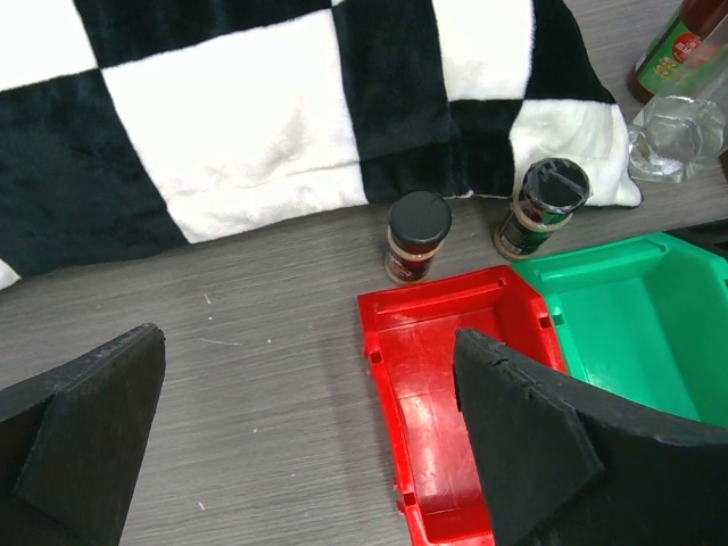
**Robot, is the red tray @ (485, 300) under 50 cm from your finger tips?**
Yes

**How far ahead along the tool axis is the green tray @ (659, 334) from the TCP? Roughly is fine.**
It's 13 cm.

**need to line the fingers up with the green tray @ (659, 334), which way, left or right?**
right

